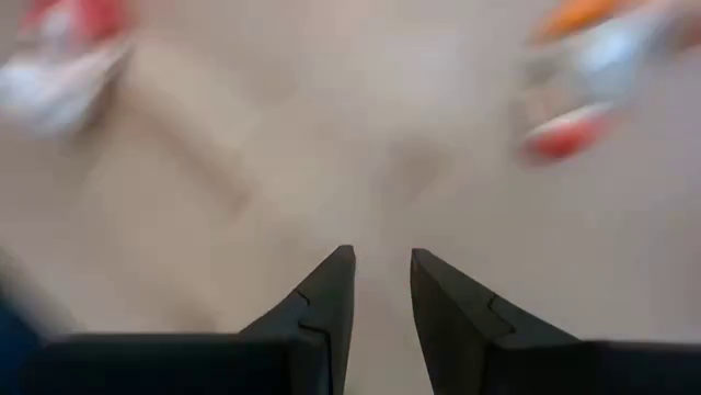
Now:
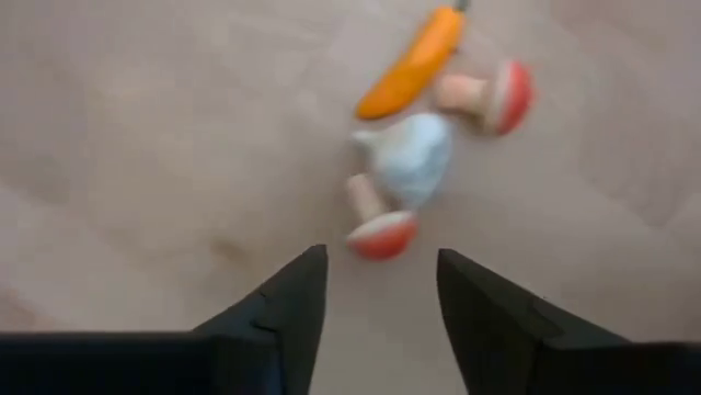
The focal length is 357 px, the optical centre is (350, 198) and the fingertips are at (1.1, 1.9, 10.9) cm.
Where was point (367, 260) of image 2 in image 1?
[541, 159]
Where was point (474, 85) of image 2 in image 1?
out of view
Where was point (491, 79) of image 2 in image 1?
out of view
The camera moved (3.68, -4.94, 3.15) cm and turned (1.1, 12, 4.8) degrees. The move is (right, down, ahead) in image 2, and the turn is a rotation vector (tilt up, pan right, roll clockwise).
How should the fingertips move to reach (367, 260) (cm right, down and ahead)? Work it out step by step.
Match in image 1: (541, 159)
Lens distortion: small
Corrected for the turn = (541, 159) rotated by (-1.1, -12, -4.8) degrees = (450, 157)
Shift in y = 157 - 260 = -103 px
Pixels from centre = 157 - 198 = -41 px
Depth = (focal length * move down - pixels from centre * move ahead) / shift = (357 * (-4.94) - (-41) * 3.15) / (-103) = (-1763.58 - (-129.15)) / (-103) = -1634.43 / (-103) = 15.9 cm
Right of the camera = (x - centre x) * depth / focal length = (367 - 350) * 15.9 / 357 = 0.8 cm
Down from the camera = (y - centre y) * depth / focal length = (260 - 198) * 15.9 / 357 = 2.8 cm
From the fingertips = (right, down, depth) - fingertips = (0.8, 2.8, 15.9) - (1.1, 1.9, 10.9) = (-0.3, 0.9, 5.0) cm
Would the fingertips close on that exact spot? no
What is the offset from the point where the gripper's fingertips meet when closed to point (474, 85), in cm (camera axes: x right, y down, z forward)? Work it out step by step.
Match in image 1: out of view, so can't triangulate
Depth ≈ 13.8 cm
Right of the camera = (x - centre x) * depth / focal length = (474 - 350) * 13.8 / 357 = 4.8 cm
Down from the camera = (y - centre y) * depth / focal length = (85 - 198) * 13.8 / 357 = -4.4 cm
From the fingertips = (right, down, depth) - fingertips = (4.8, -4.4, 13.8) - (1.1, 1.9, 10.9) = (3.7, -6.3, 2.9) cm
Would the fingertips close on that exact spot? no
